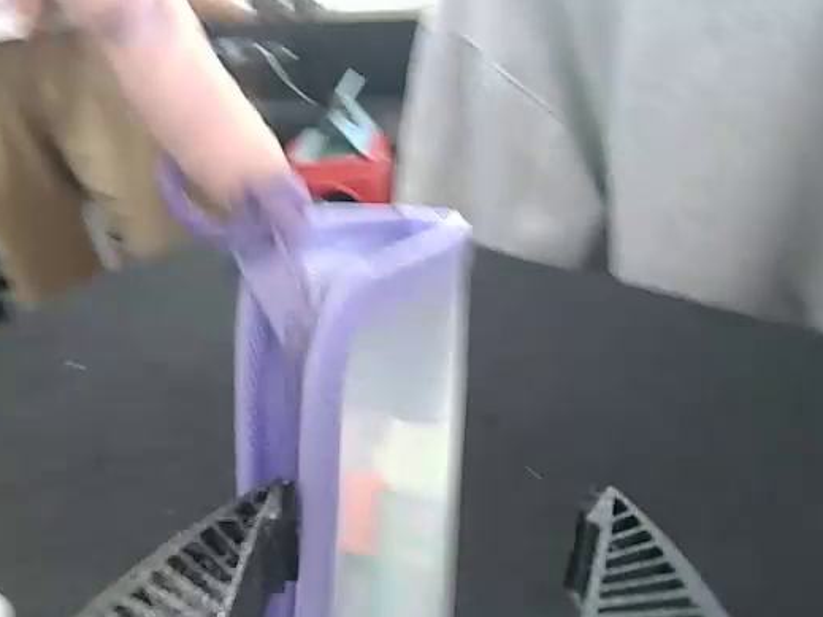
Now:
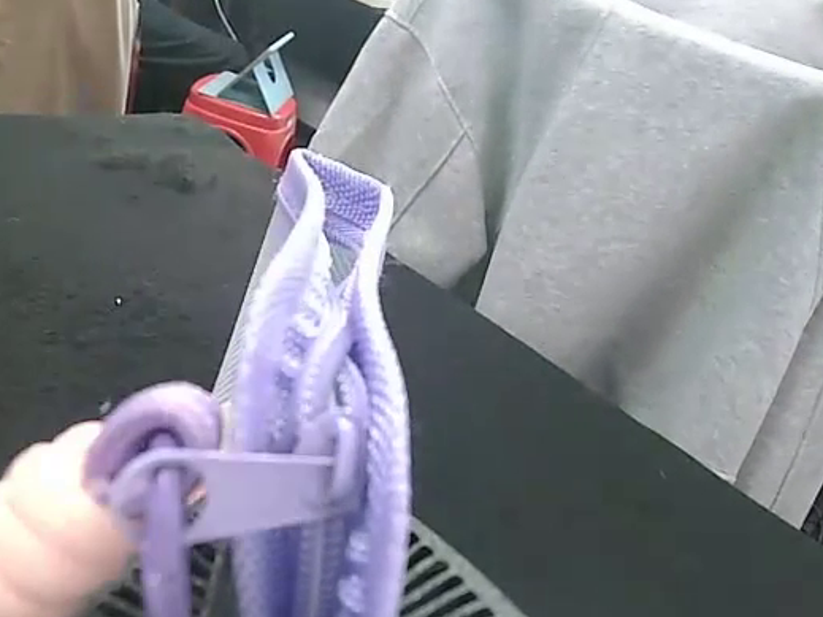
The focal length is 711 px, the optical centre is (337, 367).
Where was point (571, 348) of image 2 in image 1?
[731, 274]
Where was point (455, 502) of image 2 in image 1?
[632, 468]
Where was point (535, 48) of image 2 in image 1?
[578, 0]
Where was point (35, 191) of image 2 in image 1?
[180, 313]
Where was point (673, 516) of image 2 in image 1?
out of view
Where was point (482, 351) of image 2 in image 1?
[624, 310]
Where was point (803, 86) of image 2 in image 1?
out of view
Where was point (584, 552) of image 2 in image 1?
[790, 480]
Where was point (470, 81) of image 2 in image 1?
[527, 58]
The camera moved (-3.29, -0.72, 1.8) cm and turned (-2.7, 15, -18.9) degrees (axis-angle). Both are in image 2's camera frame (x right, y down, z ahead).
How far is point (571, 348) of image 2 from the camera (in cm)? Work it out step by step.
Match in image 1: (731, 274)
Lens distortion: small
Corrected for the turn = (731, 274) rotated by (2.7, -15, 18.9) degrees = (531, 343)
Disparity in x = 531 − 571 = -40 px
Pixels from centre = 531 − 337 = 194 px
Depth = (focal length × move right − pixels from centre × move ahead) / disparity = (711 × (-3.29) − 194 × 1.8) / (-40) = (-2339.19 − 349.2) / (-40) = -2688.39 / (-40) = 67.2 cm
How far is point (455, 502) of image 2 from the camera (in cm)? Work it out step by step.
Match in image 1: (632, 468)
Lens distortion: small
Corrected for the turn = (632, 468) rotated by (2.7, -15, 18.9) degrees = (394, 484)
Disparity in x = 394 − 455 = -61 px
Pixels from centre = 394 − 337 = 57 px
Depth = (focal length × move right − pixels from centre × move ahead) / disparity = (711 × (-3.29) − 57 × 1.8) / (-61) = (-2339.19 − 102.6) / (-61) = -2441.79 / (-61) = 40.0 cm
